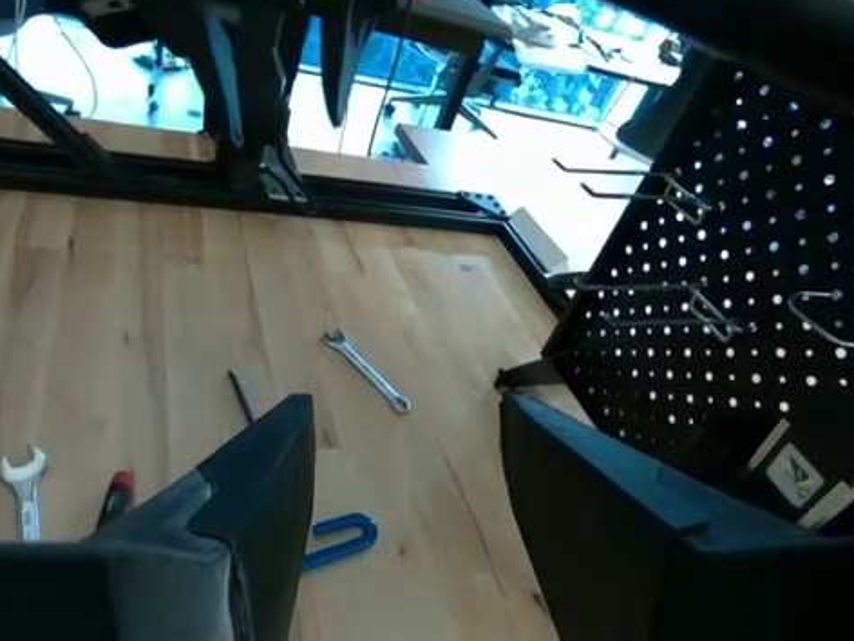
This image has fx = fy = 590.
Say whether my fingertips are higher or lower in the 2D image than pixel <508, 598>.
Higher.
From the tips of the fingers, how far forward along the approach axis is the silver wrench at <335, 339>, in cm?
42 centimeters.
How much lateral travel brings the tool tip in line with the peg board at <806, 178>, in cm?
28 centimeters right.
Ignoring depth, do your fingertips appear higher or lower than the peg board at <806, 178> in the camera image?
Lower.
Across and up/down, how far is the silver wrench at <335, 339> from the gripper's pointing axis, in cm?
3 centimeters left and 16 centimeters down.
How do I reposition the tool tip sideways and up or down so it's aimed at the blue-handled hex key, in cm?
2 centimeters left and 23 centimeters down.
